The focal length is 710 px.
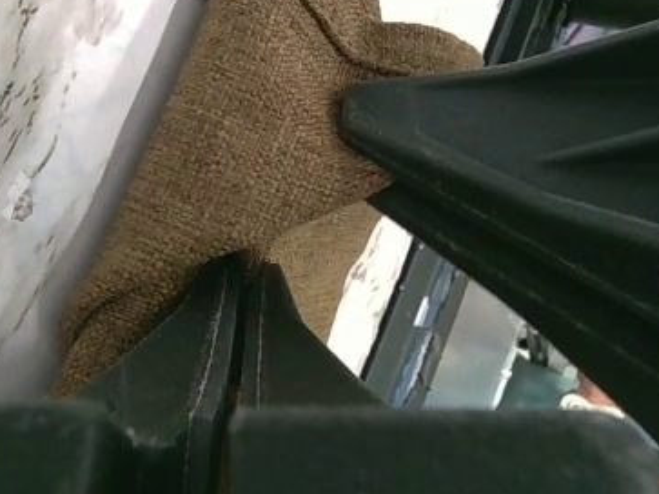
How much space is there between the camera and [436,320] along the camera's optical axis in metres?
0.388

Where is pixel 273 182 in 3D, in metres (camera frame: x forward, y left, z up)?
(0.118, 0.009, 0.011)

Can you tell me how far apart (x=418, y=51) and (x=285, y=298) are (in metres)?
0.050

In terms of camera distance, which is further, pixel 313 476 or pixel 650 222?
pixel 650 222

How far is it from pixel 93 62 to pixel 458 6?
0.192 m

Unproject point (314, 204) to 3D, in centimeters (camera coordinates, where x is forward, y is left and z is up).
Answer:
(12.2, 0.3, 0.7)

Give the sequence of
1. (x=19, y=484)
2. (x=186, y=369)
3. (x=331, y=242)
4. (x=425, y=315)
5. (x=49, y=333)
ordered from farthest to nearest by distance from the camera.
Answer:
(x=425, y=315) → (x=331, y=242) → (x=49, y=333) → (x=186, y=369) → (x=19, y=484)

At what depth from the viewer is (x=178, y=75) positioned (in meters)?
0.121

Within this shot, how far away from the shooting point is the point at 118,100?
0.114 meters

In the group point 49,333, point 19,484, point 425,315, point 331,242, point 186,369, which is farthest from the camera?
point 425,315

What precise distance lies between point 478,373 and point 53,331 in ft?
1.765

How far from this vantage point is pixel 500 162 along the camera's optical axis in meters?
0.106

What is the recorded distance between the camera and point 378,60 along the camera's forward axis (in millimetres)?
127

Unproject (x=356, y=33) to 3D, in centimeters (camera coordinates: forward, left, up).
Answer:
(12.6, -0.5, 3.8)

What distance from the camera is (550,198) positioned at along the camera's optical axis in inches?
3.92

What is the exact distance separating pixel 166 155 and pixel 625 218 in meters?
0.070

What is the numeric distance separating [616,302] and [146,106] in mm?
82

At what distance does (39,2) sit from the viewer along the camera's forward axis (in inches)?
3.66

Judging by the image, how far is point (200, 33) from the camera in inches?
4.75

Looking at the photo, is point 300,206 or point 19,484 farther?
point 300,206

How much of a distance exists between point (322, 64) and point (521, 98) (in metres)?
0.034

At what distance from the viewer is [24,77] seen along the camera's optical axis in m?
0.095
